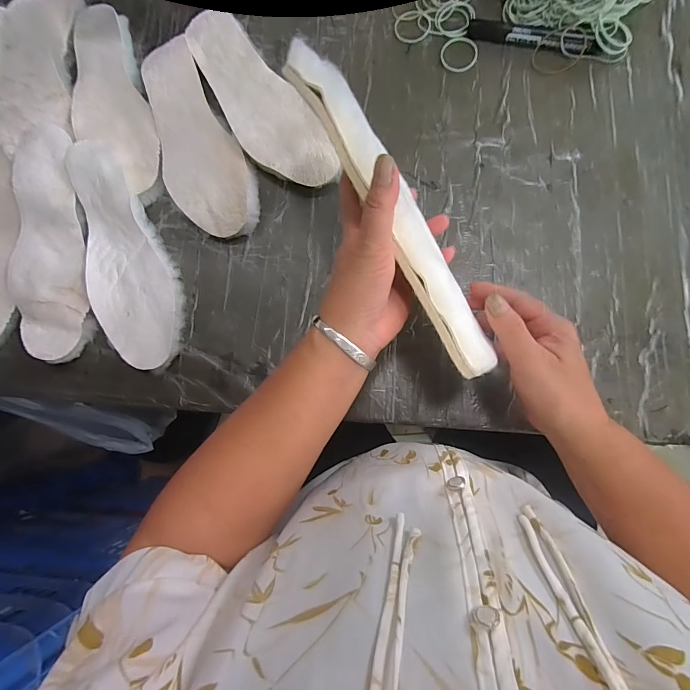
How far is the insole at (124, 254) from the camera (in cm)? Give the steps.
Edges: (67, 153), (171, 361)
Physical size ≈ 27.1 cm
Size in pixels = √((171 − 67)² + (361 − 153)²) = 233 px
Focal length ≈ 380 px
Depth = focal length × physical size / size in pixels = 380 × 27.1 / 233 = 44.2 cm
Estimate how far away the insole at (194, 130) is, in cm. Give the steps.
Edges: (146, 57), (238, 236)
Physical size ≈ 24.0 cm
Size in pixels = √((238 − 146)² + (236 − 57)²) = 201 px
Depth = focal length × physical size / size in pixels = 380 × 24.0 / 201 = 45.4 cm
